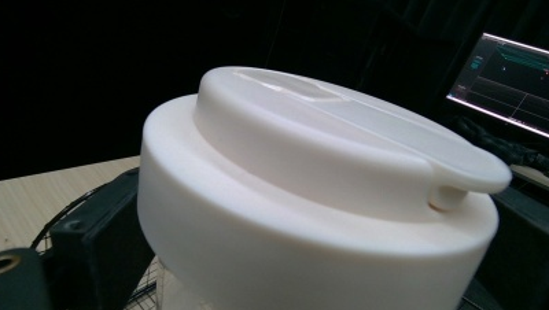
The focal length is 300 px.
Query: How far from the camera would you say the lit monitor at (516,92) is? Tell me briefly.
Result: Close to 1.44m.
Query: Could you estimate how far the spot at (505,84) is from the camera? Tell me briefly.
Result: About 1.46m.
Query: Give me the depth of the spot at (389,11). Tell me briefly.
Result: The camera is 1.35m from the spot at (389,11).
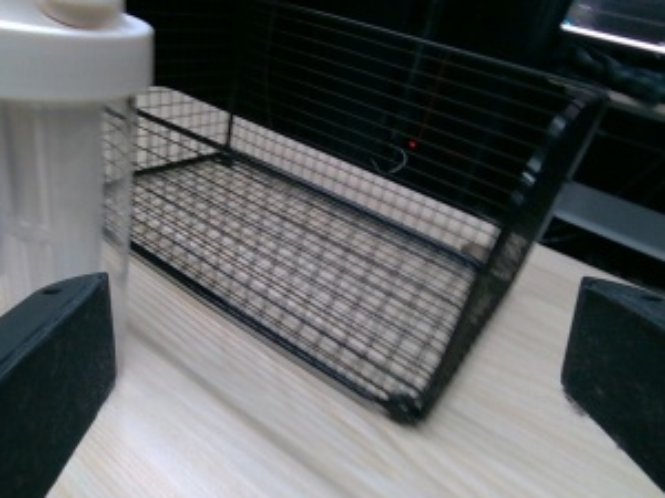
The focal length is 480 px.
Query: How far from the camera would you say the white-lidded tumbler at (9,164) is? Tell me briefly.
Result: Close to 0.15m.
Query: Could you estimate how far the spot at (451,12) is from the camera? Tell me briefly.
Result: About 1.68m.
Query: Give me the depth of the spot at (626,461). Tell me briefly.
Result: The camera is 0.28m from the spot at (626,461).
